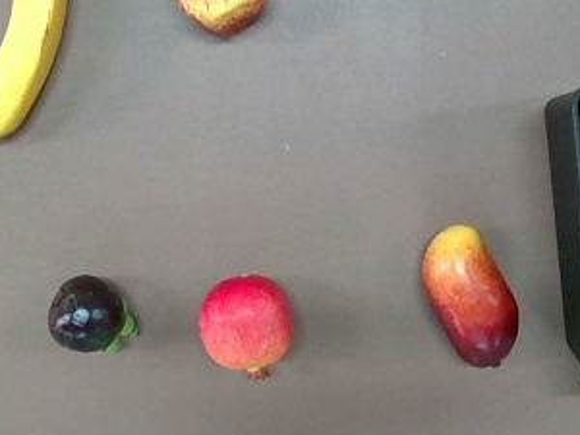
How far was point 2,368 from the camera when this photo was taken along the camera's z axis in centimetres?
66.1

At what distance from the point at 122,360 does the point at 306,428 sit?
173mm

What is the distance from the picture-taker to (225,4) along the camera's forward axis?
0.555 metres

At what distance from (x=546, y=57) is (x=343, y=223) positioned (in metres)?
0.210

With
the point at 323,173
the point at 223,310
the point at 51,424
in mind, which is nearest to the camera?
the point at 223,310

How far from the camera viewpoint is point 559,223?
0.613 m

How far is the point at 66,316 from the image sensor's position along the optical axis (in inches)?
23.53

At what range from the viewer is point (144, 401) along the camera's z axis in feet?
2.171

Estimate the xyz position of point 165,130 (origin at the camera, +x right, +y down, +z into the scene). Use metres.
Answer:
(-0.100, -0.069, 0.626)

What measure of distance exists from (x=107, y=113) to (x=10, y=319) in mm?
198

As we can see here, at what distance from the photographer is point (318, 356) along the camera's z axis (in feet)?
2.132

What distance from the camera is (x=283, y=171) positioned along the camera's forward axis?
627mm

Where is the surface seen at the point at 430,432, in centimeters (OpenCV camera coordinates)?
(12.7, 19.4, 65.6)

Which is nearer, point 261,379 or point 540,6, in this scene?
point 540,6

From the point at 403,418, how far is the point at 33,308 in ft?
1.108

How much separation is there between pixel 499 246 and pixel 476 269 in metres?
0.056

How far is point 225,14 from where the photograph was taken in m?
0.559

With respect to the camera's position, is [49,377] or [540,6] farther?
[49,377]

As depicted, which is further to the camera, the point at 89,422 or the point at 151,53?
the point at 89,422

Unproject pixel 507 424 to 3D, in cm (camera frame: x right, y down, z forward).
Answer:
(19.7, 18.7, 65.3)

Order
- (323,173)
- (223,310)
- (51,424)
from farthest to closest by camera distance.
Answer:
(51,424) > (323,173) > (223,310)

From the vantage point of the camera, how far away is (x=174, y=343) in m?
0.653

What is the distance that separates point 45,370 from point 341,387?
10.29 inches
